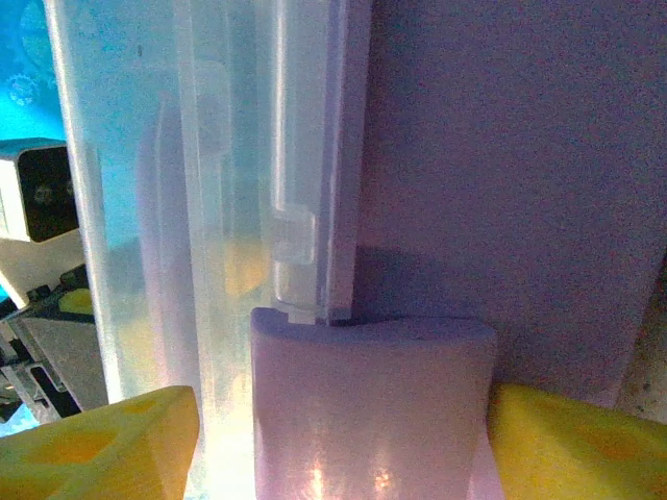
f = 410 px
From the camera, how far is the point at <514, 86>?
Approximately 7.0 cm
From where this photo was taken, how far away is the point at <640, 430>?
Approximately 6.8 cm
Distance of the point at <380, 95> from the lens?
Approximately 7.1 cm
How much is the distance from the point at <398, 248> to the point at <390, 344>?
Approximately 1.8 cm
